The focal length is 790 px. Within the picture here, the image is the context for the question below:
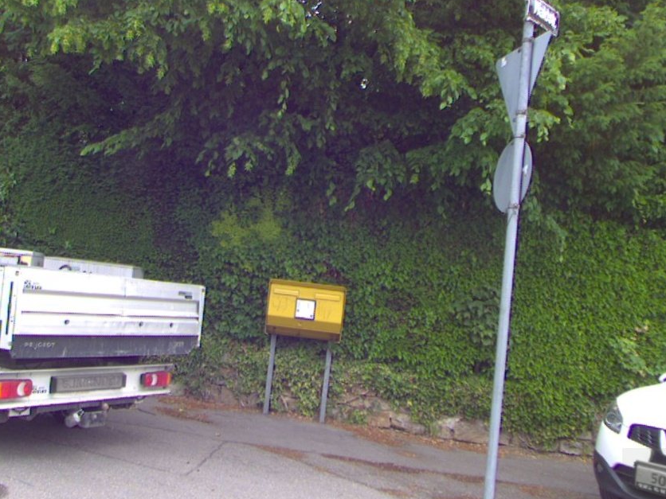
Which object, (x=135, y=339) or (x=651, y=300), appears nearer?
(x=135, y=339)

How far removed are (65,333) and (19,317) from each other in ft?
1.32

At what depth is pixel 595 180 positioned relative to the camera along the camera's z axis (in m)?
8.87

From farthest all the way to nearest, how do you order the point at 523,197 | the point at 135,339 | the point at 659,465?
the point at 523,197 > the point at 659,465 > the point at 135,339

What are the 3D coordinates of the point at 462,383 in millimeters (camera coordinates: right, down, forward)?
(1448, 1479, 9185)

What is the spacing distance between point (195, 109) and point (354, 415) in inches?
149

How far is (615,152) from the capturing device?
851 centimetres

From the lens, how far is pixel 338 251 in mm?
9027

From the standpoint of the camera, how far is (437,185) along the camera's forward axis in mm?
8725

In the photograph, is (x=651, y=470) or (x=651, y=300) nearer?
(x=651, y=470)

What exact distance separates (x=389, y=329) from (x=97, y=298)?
446 cm

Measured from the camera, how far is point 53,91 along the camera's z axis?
856 centimetres

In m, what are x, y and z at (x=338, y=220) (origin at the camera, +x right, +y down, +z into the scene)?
(0.03, -0.31, 9.12)

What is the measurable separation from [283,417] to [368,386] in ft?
3.41

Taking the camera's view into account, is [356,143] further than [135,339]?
Yes

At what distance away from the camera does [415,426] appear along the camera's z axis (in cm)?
921

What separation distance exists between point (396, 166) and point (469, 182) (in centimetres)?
91

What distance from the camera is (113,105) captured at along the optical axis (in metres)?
8.93

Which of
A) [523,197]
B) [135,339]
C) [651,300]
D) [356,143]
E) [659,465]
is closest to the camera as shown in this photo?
[135,339]

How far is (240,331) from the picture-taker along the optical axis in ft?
29.4

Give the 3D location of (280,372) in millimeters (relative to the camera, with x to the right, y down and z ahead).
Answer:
(-622, 1365, 9029)

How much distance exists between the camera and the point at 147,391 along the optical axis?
6240mm

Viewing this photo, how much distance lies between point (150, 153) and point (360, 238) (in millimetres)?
2570
